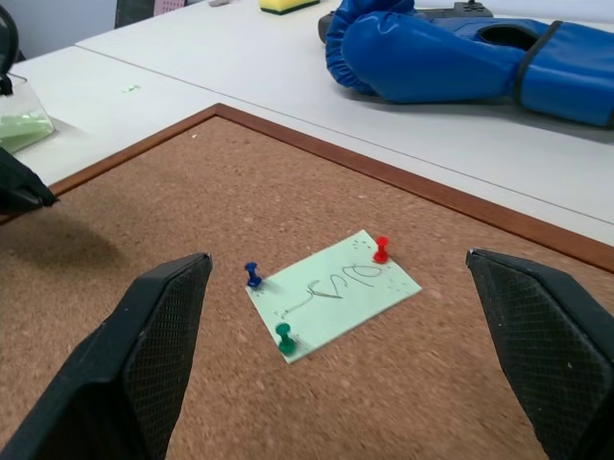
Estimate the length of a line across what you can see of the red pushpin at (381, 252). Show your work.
Real size ≈ 1.6 cm
Edge pixels: (381, 236), (381, 264)
Size in the image = 264 − 236 = 28 px
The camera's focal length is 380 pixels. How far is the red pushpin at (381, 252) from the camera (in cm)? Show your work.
Depth = focal length × real size / size in the image = 380 × 1.6 / 28 = 21.7 cm
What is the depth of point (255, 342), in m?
0.18
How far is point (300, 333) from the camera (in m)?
0.18
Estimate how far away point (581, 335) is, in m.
0.06
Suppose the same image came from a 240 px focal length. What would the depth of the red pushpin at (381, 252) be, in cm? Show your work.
Depth = focal length × real size / size in the image = 240 × 1.6 / 28 = 13.7 cm
